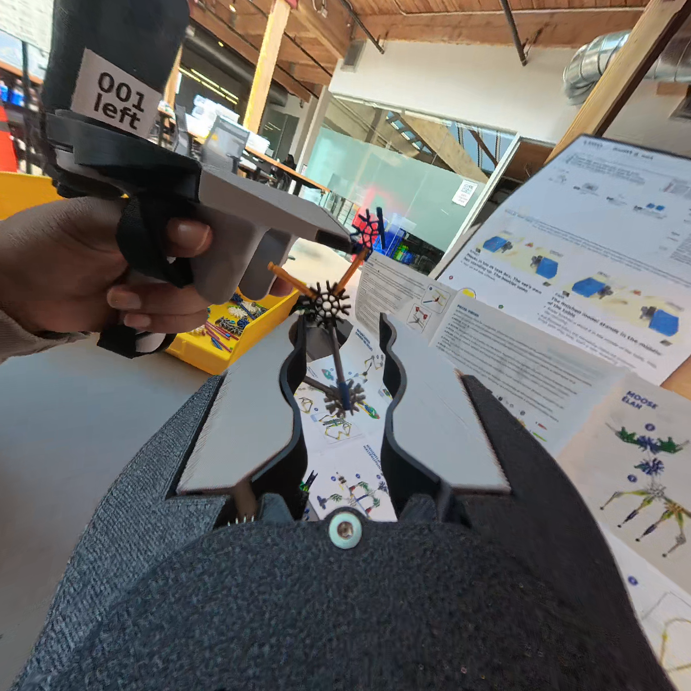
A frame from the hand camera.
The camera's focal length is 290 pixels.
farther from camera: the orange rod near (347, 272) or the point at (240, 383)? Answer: The orange rod near (347, 272).
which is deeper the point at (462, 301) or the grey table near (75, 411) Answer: The point at (462, 301).
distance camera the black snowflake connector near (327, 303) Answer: 14.0 cm.
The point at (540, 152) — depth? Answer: 354.8 cm.
